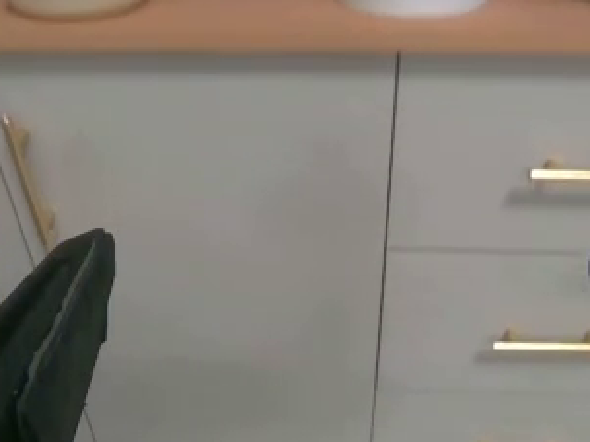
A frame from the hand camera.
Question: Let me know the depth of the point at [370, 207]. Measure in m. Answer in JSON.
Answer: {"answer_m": 0.626}

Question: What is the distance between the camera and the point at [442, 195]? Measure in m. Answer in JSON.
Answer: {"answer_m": 0.613}

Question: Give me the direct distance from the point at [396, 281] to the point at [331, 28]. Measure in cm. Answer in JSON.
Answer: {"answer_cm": 27.8}

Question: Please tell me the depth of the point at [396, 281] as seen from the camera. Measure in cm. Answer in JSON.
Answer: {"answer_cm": 67.4}

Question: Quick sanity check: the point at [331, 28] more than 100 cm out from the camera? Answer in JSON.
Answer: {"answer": false}

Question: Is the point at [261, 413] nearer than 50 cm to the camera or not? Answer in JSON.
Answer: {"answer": false}

